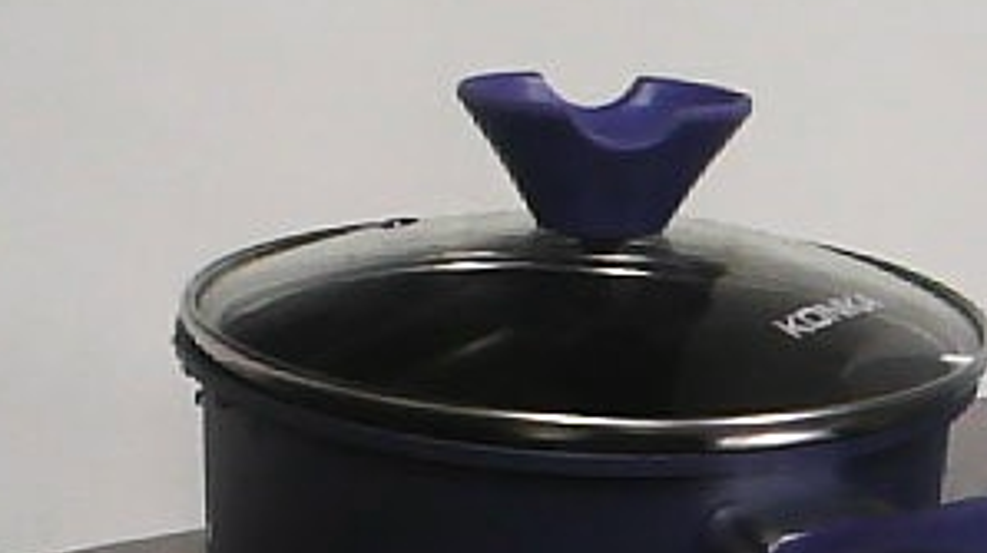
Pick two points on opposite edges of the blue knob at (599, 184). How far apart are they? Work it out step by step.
Real size ≈ 2.9 cm
Opposite edges: (597, 243), (604, 105)
Size in the image = √((604 - 597)² + (243 - 105)²) = 138 px
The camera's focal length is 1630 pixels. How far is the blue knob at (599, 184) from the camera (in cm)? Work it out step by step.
Distance = focal length × real size / size in the image = 1630 × 2.9 / 138 = 34.3 cm
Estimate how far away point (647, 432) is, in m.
0.272
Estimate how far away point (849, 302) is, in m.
0.328
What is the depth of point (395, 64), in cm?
59.1
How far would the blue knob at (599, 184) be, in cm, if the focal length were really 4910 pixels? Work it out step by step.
Distance = focal length × real size / size in the image = 4910 × 2.9 / 138 = 103.2 cm
